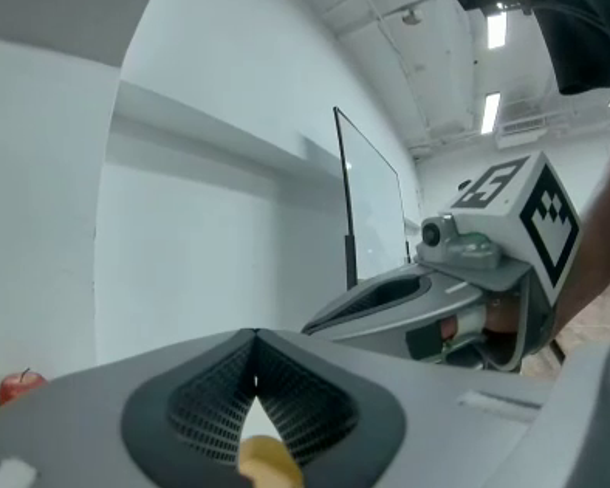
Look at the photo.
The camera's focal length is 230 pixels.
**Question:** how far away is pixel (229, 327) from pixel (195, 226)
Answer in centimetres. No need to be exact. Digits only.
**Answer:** 38

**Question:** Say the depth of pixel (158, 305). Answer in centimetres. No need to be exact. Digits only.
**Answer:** 58

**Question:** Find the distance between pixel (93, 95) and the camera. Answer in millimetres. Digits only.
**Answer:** 287

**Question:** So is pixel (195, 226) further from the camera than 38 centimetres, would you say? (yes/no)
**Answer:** yes

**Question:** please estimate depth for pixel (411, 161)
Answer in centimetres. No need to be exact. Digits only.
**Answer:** 440

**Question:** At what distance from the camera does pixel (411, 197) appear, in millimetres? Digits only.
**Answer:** 3760

